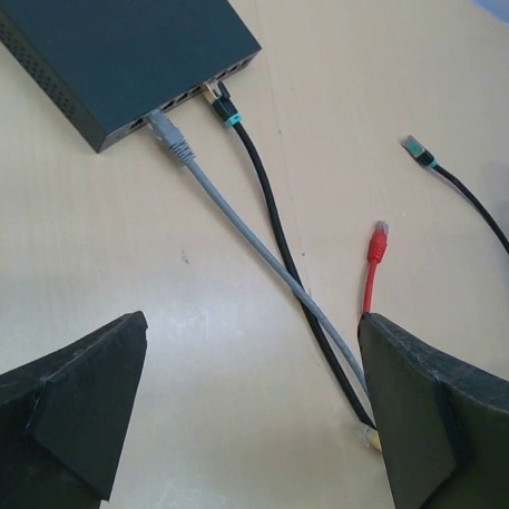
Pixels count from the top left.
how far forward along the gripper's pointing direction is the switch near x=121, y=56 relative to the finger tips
18.6 centimetres.
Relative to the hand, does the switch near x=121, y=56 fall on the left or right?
Left.
